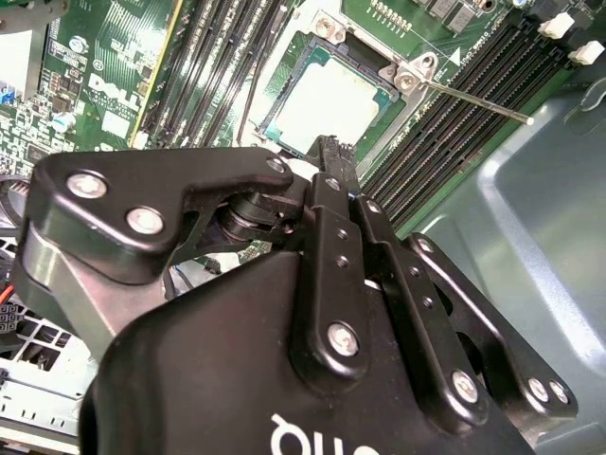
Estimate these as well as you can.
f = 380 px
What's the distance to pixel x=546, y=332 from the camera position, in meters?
0.141
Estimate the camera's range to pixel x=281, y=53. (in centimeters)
18.2
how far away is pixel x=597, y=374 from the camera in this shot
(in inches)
4.8
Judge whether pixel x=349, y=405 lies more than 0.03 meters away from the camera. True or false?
True
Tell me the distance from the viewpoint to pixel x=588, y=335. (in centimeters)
13.1
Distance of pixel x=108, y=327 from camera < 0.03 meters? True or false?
False
